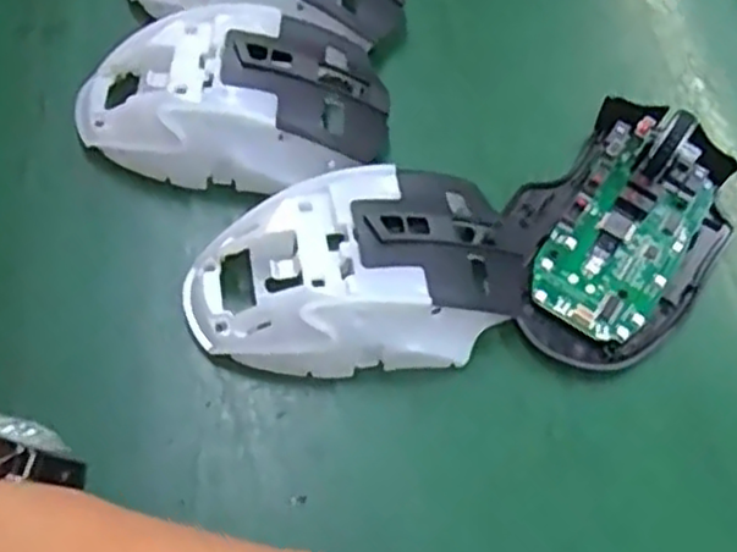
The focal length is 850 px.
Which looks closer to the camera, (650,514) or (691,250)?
(650,514)

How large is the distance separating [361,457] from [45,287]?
0.418 ft

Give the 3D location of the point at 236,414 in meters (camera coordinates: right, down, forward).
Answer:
(-0.043, 0.045, 0.279)

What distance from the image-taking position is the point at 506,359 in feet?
0.976

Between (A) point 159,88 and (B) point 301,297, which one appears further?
(A) point 159,88

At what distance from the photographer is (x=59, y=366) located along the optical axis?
28.9 cm

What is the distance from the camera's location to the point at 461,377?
293 mm

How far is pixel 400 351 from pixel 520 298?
50 millimetres

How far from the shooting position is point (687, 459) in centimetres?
28.9

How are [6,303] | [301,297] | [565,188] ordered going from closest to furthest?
[301,297] < [6,303] < [565,188]

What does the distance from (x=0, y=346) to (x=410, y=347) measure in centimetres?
14.0

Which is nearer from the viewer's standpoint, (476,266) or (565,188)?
(476,266)

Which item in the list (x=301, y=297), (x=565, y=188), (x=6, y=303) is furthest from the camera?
(x=565, y=188)

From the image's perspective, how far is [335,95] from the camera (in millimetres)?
317

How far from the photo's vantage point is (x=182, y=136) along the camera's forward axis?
0.302m

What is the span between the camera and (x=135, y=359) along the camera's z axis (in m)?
0.291

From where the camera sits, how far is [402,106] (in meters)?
0.350

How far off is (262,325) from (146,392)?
0.048 metres

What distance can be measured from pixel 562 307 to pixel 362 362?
7.4 centimetres

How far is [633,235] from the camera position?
12.48 inches

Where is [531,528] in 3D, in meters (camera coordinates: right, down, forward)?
(0.051, 0.080, 0.271)

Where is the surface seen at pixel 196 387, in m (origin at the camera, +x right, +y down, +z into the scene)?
(-0.057, 0.037, 0.282)

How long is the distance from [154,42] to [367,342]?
0.448ft
